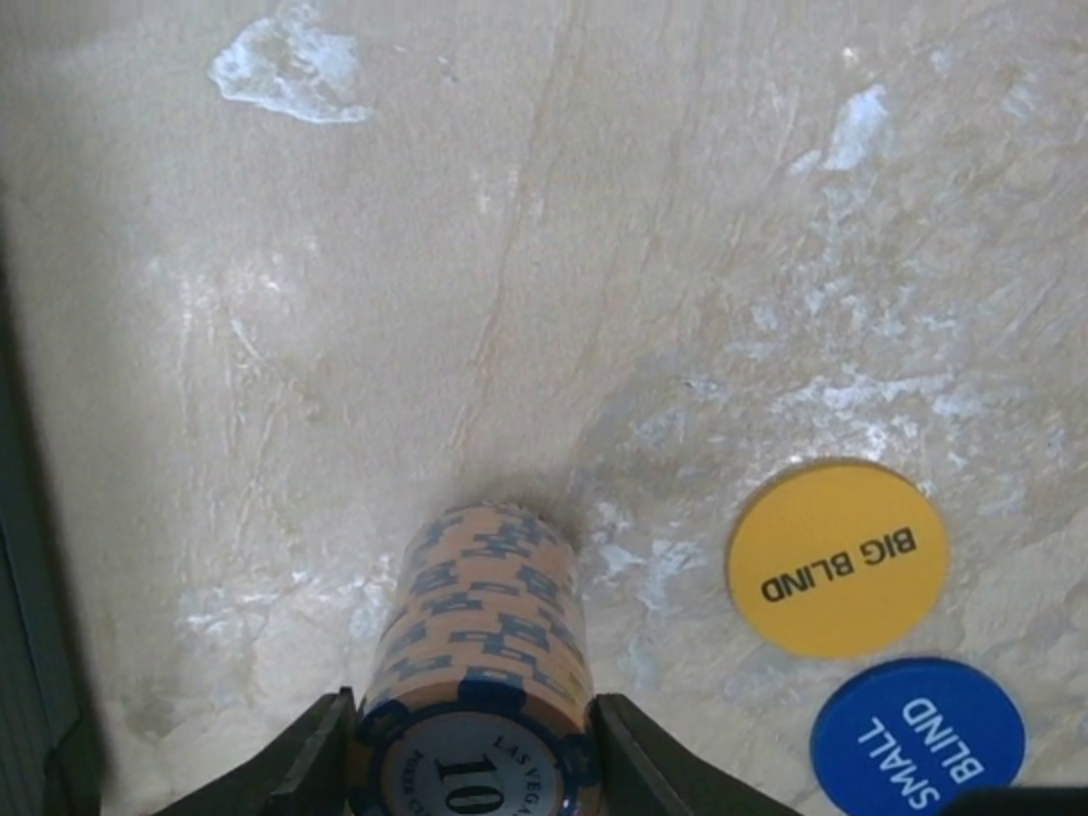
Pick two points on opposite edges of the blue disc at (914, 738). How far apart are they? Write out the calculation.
True size ≈ 4.9 cm
Edges: (820, 783), (1007, 694)
Size in the image = √((1007 - 820)² + (783 - 694)²) = 207 px
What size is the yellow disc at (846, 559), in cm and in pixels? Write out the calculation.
True size ≈ 4.7 cm
Edges: (729, 559), (947, 559)
Size in the image = 947 - 729 = 218 px
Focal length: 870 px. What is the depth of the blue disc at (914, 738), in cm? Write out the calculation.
Depth = focal length × true size / size in the image = 870 × 4.9 / 207 = 20.6 cm
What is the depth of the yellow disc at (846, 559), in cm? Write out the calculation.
Depth = focal length × true size / size in the image = 870 × 4.7 / 218 = 18.8 cm
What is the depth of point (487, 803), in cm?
13.3
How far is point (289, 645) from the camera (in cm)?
22.4
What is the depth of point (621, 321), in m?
0.185
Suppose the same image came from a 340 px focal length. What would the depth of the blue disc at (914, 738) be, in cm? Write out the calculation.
Depth = focal length × true size / size in the image = 340 × 4.9 / 207 = 8.0 cm
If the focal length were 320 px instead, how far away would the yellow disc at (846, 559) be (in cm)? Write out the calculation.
Depth = focal length × true size / size in the image = 320 × 4.7 / 218 = 6.9 cm
